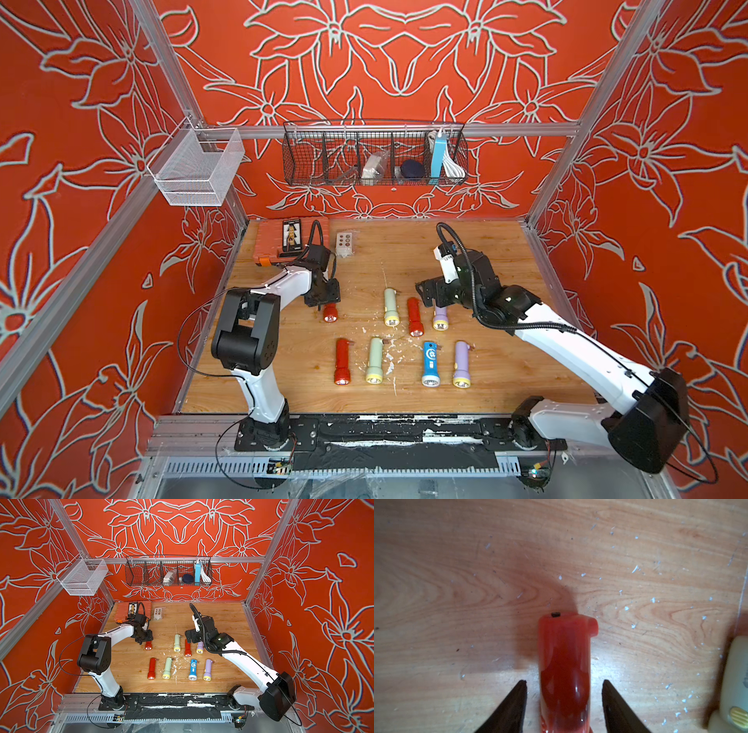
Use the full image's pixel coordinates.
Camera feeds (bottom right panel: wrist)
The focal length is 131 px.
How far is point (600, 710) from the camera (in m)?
0.128
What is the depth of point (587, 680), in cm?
8.0
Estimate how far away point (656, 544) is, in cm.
11.1
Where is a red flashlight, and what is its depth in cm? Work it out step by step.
Pixel: (564, 661)
Opposite edges: (539, 672), (590, 672)
Size in the image = 590 - 539 = 51 px
Physical size ≈ 3.2 cm
Distance = focal length × physical size / size in the image = 131 × 3.2 / 51 = 8.2 cm
